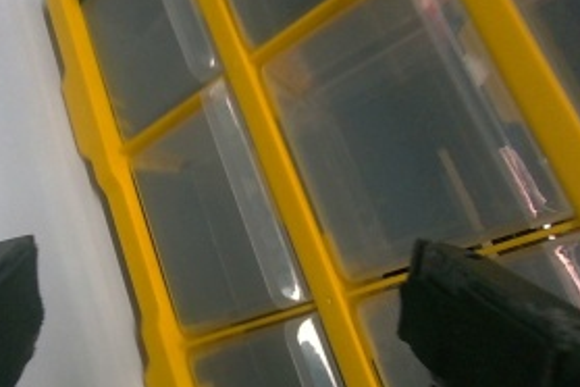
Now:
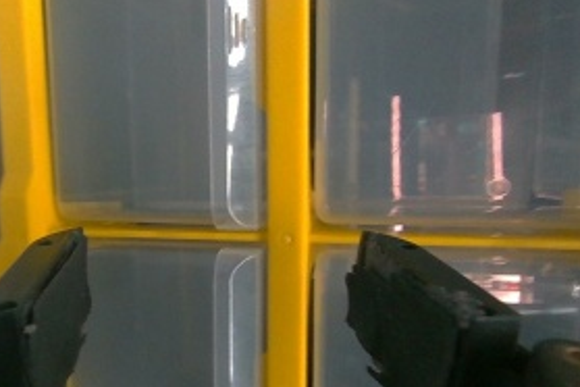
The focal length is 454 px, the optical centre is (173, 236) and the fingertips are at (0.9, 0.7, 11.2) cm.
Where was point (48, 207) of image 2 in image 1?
[175, 330]
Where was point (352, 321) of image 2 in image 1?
[405, 334]
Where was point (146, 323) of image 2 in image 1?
out of view
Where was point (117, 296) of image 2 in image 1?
[235, 382]
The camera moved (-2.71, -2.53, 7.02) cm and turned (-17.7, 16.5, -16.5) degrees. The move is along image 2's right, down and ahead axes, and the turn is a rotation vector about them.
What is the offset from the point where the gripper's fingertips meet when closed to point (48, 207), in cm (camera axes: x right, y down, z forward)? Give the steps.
Match in image 1: (175, 330)
Lens distortion: small
With the camera's turn undone = (175, 330) rotated by (17.7, -16.5, 16.5) degrees = (35, 167)
Parallax in y = 167 - 207 = -40 px
Pixels from centre = 167 - 236 = -69 px
Depth = (focal length * move down - pixels from centre * move ahead) / parallax = (454 * (-2.53) - (-69) * 7.02) / (-40) = (-1148.62 - (-484.38)) / (-40) = -664.24 / (-40) = 16.6 cm
Right of the camera = (x - centre x) * depth / focal length = (48 - 173) * 16.6 / 454 = -4.6 cm
Down from the camera = (y - centre y) * depth / focal length = (207 - 236) * 16.6 / 454 = -1.1 cm
From the fingertips = (right, down, depth) - fingertips = (-4.6, -1.1, 16.6) - (0.9, 0.7, 11.2) = (-5.5, -1.8, 5.4) cm
Between the fingers? no
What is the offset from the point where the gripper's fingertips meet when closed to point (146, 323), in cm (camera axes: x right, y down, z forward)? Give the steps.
Match in image 1: out of view, so can't triangulate
Depth by eye: about 16.4 cm
Right of the camera = (x - centre x) * depth / focal length = (146 - 173) * 16.4 / 454 = -1.0 cm
Down from the camera = (y - centre y) * depth / focal length = (323 - 236) * 16.4 / 454 = 3.1 cm
From the fingertips = (right, down, depth) - fingertips = (-1.0, 3.1, 16.4) - (0.9, 0.7, 11.2) = (-1.9, 2.4, 5.2) cm
Between the fingers? no
